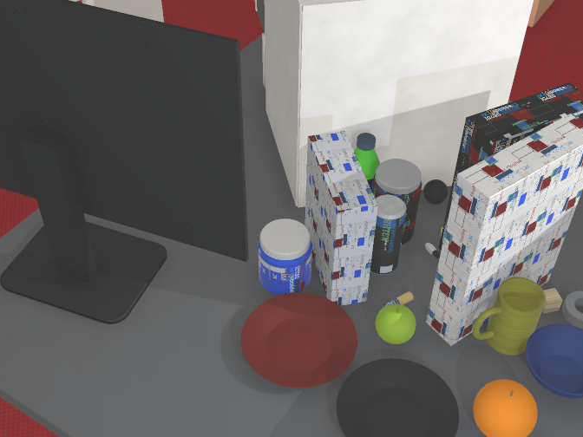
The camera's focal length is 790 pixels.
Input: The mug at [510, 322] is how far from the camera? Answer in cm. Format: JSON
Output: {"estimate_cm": 110.0}
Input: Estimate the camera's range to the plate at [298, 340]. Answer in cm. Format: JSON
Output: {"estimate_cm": 116.2}
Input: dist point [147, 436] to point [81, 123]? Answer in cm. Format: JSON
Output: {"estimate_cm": 42.2}
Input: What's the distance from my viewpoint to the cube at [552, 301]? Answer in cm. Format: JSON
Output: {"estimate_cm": 119.0}
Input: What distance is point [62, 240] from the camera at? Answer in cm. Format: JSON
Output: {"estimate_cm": 117.6}
